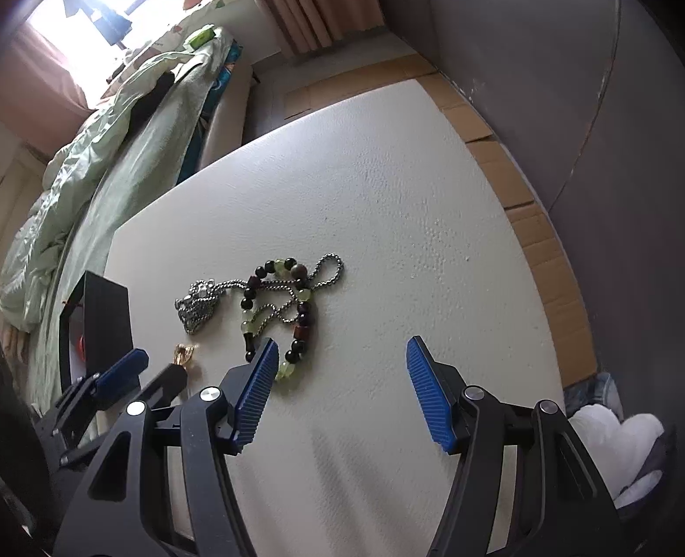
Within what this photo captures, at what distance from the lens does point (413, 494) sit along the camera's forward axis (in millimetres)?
99

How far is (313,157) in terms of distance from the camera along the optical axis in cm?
19.6

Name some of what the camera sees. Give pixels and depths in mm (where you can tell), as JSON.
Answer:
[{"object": "brooch", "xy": [184, 355], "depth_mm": 173}, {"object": "white cloth", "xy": [615, 445]}, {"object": "bracelet", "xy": [291, 325]}]

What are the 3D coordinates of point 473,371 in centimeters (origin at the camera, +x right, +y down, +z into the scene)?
(6.3, 4.5, 11.3)

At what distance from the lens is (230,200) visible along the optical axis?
213mm

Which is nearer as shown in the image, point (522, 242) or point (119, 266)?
point (119, 266)

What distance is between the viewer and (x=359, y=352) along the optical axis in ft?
0.45

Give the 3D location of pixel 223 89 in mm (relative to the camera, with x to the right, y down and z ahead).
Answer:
(-446, -704, 749)

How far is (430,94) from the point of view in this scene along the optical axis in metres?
0.78

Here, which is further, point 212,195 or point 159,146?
point 159,146

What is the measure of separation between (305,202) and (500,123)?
745 mm

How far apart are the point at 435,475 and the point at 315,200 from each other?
7.16 inches

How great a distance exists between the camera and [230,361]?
16.0cm

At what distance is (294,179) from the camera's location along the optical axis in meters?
0.19

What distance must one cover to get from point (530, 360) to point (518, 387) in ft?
0.05

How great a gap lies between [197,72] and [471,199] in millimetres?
954

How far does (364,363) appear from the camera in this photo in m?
0.13

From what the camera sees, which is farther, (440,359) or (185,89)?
(185,89)
